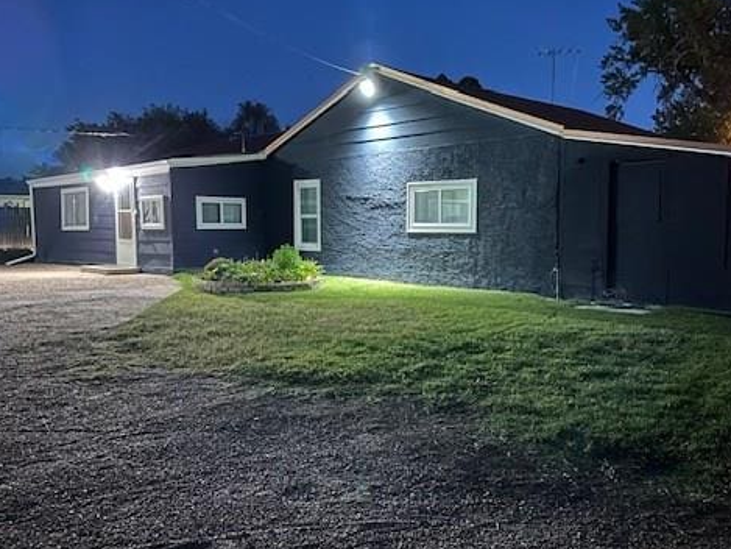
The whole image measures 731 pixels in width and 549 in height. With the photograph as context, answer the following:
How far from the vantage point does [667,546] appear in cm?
286

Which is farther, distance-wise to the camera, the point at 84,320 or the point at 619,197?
the point at 619,197

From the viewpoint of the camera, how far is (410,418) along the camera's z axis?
463 centimetres

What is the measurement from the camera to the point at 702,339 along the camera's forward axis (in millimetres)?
7013

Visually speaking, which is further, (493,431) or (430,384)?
(430,384)

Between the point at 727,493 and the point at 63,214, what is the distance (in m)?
19.1

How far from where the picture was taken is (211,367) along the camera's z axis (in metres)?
6.02

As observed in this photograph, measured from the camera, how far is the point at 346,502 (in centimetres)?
328

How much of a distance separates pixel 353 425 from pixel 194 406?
1.19 metres

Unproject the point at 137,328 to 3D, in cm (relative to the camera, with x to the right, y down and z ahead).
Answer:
(-255, 60, 776)

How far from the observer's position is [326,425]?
4486 millimetres

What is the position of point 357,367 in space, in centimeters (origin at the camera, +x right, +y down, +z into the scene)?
(-7, 79, 590)

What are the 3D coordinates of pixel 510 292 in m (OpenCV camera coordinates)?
(2.36, 0.29, 11.25)

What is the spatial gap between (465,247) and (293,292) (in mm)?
3064

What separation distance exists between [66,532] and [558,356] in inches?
179

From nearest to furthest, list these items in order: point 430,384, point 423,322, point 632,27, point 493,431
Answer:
point 493,431 → point 430,384 → point 423,322 → point 632,27

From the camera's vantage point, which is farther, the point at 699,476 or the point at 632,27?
the point at 632,27

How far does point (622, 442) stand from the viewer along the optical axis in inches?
161

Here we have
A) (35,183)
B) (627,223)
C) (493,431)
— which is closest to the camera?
(493,431)

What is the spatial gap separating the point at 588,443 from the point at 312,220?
11.4 meters

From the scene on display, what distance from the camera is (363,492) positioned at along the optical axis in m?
3.41

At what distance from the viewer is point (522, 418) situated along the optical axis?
14.9 feet

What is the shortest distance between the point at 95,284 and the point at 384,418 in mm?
10085
